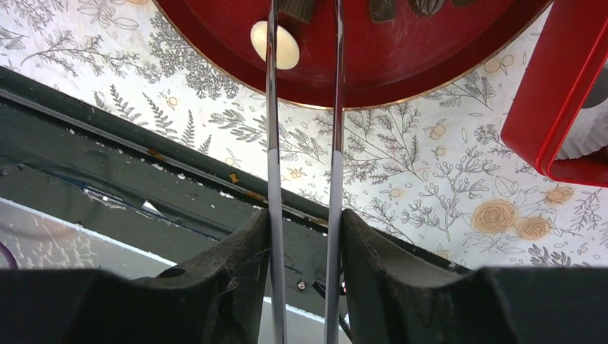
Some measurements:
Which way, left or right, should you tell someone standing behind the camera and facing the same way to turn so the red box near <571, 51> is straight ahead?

right

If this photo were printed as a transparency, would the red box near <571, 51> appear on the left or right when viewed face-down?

left

